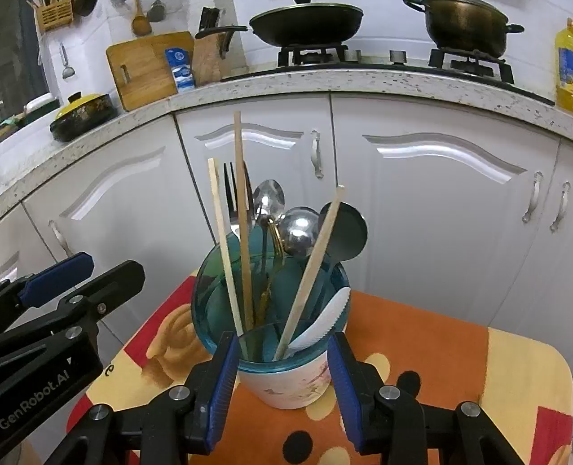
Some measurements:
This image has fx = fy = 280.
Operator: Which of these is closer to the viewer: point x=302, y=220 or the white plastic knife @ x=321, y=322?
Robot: The white plastic knife @ x=321, y=322
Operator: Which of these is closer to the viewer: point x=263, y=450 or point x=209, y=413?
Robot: Point x=209, y=413
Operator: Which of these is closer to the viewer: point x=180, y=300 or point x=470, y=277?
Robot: Point x=180, y=300
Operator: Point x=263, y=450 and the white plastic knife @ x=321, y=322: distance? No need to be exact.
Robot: 16cm
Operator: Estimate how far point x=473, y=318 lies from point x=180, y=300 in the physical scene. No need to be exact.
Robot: 68cm
